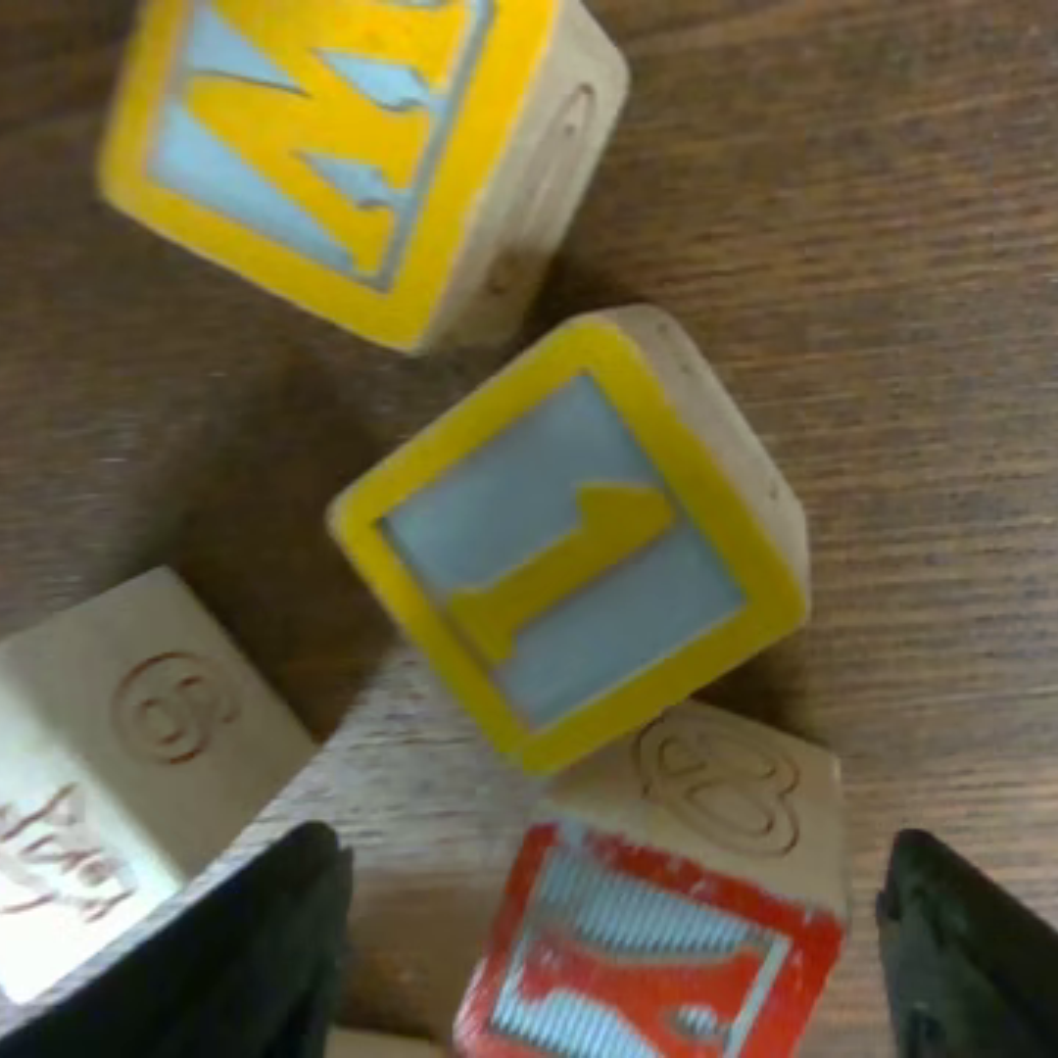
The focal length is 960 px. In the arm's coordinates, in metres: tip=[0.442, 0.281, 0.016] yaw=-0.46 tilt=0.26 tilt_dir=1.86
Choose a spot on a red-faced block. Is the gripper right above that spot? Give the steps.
Red-faced block: pixel (671, 912)
Going straight down, the gripper lands at: (606, 875)
Offset right in the image ≈ 0.007 m
Offset up in the image ≈ 0.002 m
Image right, in the arm's axes = (cos(yaw), sin(yaw)) = (cos(-0.46), sin(-0.46)) = (0.896, -0.444)
Image up, in the arm's axes = (-sin(yaw), cos(yaw)) = (0.444, 0.896)
Move = offset right × image right + offset up × image up = 0.007 × (0.896, -0.444) + 0.002 × (0.444, 0.896) = (0.007, -0.001) m
New position = tip + move = (0.442, 0.281) + (0.007, -0.001) = (0.449, 0.280) m
Length of the move = √(0.007² + (-0.001)²) = 0.007 m
Lined up (within 0.02 m)? 0.007 < 0.02, so yes
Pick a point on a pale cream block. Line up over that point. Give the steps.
Pale cream block: pixel (83, 765)
Going straight down, the gripper lands at: (606, 875)
Offset right in the image ≈ -0.053 m
Offset up in the image ≈ 0.010 m
Image right, in the arm's axes = (cos(yaw), sin(yaw)) = (cos(-0.46), sin(-0.46)) = (0.896, -0.444)
Image up, in the arm's axes = (-sin(yaw), cos(yaw)) = (0.444, 0.896)
Move = offset right × image right + offset up × image up = -0.053 × (0.896, -0.444) + 0.010 × (0.444, 0.896) = (-0.043, 0.032) m
New position = tip + move = (0.442, 0.281) + (-0.043, 0.032) = (0.399, 0.313) m
Length of the move = √((-0.043)² + 0.032²) = 0.054 m
Already lined up (within 0.02 m)? 0.054 ≥ 0.02, so no
